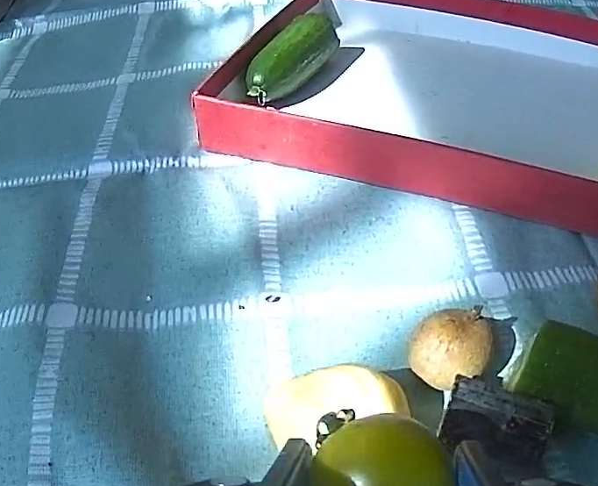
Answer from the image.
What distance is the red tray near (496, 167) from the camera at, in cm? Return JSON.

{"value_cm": 27.5}

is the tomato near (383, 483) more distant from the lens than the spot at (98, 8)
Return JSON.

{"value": false}

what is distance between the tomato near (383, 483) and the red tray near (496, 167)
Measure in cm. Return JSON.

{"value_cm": 18.2}

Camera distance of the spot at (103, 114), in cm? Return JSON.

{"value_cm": 37.7}

